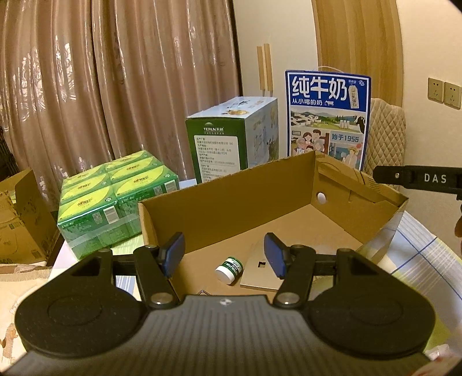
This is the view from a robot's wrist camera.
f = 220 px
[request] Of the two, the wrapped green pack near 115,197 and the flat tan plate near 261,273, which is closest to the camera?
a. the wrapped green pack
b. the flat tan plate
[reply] b
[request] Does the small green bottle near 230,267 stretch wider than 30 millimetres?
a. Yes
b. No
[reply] a
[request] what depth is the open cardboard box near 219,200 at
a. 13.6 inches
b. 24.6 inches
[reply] a
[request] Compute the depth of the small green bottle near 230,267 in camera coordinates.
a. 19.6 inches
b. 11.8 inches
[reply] b
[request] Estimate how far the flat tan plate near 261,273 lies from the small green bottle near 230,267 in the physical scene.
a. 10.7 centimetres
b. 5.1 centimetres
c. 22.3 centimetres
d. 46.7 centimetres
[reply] b
